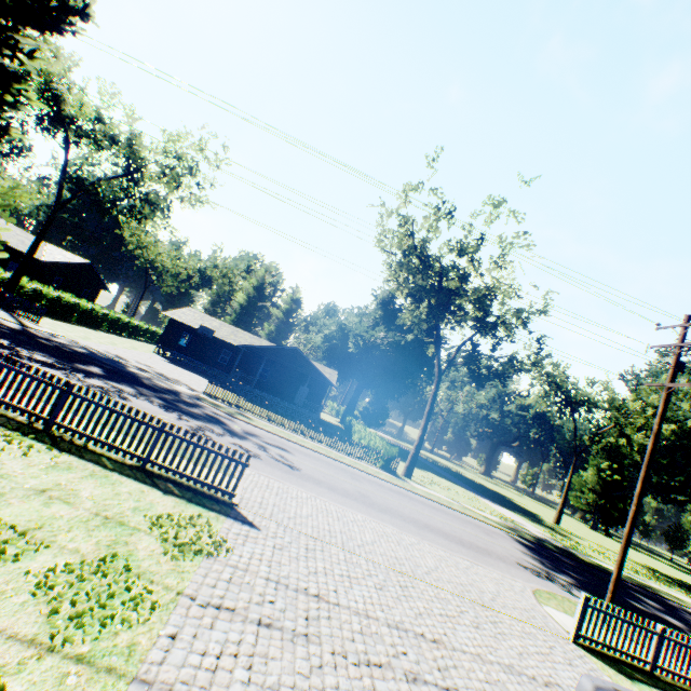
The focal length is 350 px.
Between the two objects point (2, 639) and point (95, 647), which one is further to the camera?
point (95, 647)

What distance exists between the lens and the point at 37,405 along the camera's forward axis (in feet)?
28.6

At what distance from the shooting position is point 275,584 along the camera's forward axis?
6410 millimetres

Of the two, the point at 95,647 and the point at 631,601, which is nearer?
the point at 95,647

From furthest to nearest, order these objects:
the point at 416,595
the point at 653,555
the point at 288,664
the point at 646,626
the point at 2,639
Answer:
1. the point at 653,555
2. the point at 646,626
3. the point at 416,595
4. the point at 288,664
5. the point at 2,639

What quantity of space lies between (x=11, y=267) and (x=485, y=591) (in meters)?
48.8

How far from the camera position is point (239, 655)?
4555mm

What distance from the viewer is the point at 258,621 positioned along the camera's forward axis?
531 cm

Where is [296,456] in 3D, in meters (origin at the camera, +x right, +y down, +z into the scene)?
(-2.54, 5.72, 17.84)

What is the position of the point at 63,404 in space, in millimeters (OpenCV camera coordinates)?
(-7118, 1484, 8711)

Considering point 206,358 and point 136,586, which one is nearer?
point 136,586

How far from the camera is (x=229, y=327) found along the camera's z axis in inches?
1761

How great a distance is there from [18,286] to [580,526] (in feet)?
258

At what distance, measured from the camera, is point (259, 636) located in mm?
5027

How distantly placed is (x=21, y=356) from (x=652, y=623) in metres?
23.9

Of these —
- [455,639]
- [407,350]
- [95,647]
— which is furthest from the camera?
[407,350]

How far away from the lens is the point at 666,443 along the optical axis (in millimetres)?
56312

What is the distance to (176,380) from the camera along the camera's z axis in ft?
85.1

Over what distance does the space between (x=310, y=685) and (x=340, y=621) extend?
5.48 feet

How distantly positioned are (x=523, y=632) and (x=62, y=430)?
1288 cm

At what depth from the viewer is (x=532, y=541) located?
22312 millimetres

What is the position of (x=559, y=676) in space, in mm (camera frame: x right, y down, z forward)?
(4643, 7169, 7484)

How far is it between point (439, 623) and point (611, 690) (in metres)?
3.12
